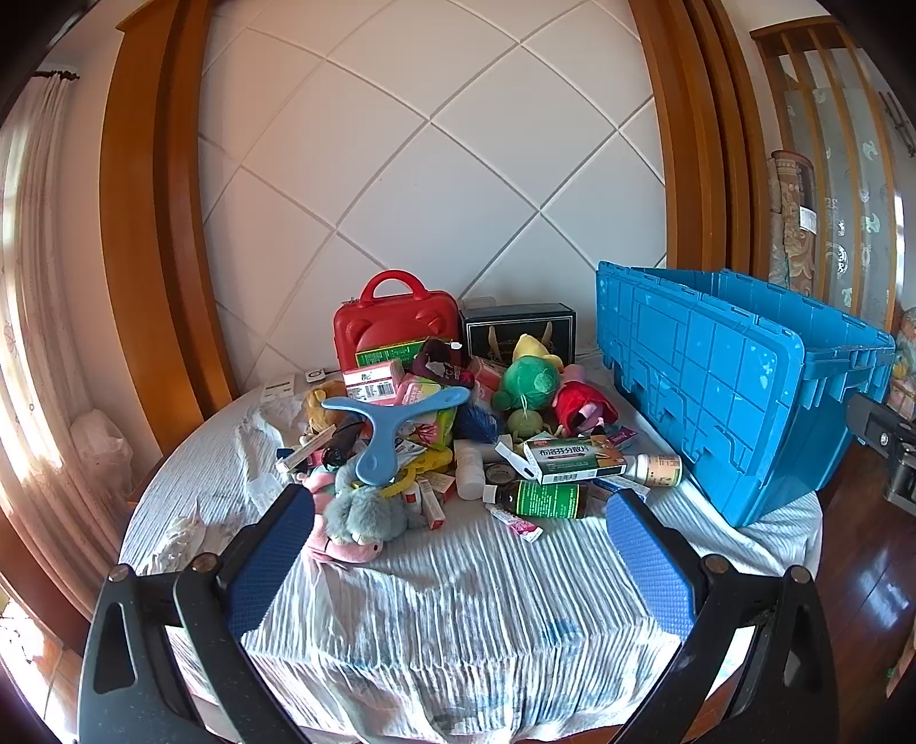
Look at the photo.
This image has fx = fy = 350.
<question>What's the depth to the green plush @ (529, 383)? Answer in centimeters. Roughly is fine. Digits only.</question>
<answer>63</answer>
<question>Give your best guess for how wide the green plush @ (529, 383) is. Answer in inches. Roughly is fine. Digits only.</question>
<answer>4</answer>
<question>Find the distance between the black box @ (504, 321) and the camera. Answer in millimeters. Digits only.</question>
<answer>796</answer>
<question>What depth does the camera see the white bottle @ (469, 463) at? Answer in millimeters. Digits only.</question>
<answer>535</answer>
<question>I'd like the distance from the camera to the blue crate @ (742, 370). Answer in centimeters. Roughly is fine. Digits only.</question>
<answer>31</answer>
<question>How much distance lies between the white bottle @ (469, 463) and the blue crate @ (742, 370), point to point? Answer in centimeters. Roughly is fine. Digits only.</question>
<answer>41</answer>
